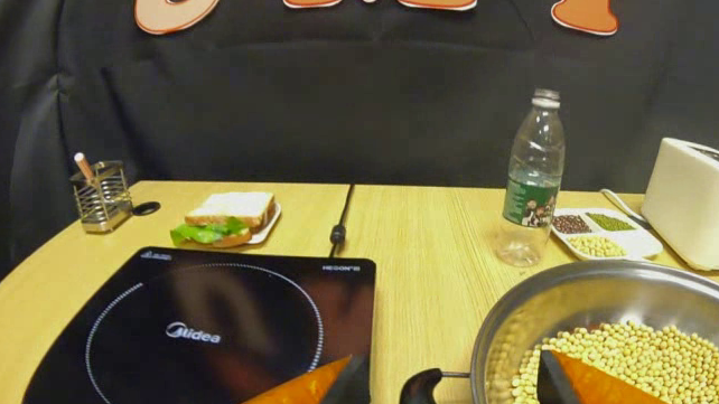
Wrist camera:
Work out whether pixel (x=505, y=222) or pixel (x=156, y=234) is the more distant one. Tell me briefly.
Answer:
Of the pair pixel (x=505, y=222) and pixel (x=156, y=234), the one farther out is pixel (x=156, y=234).
Check whether the distance from the camera to pixel (x=389, y=270) is below 220mm.
Answer:
No.
Tell which is farther away: pixel (x=581, y=138) or pixel (x=632, y=291). Tell me briefly.
Answer:
Between pixel (x=581, y=138) and pixel (x=632, y=291), the more distant from the lens is pixel (x=581, y=138).
For this image, determine the depth of pixel (x=313, y=402). Tell me briefly.
Answer:
From where the picture was taken, pixel (x=313, y=402) is about 105mm away.
the depth at pixel (x=706, y=96)? Tell me briefly.
Answer:
The distance between the lens and pixel (x=706, y=96) is 455mm.
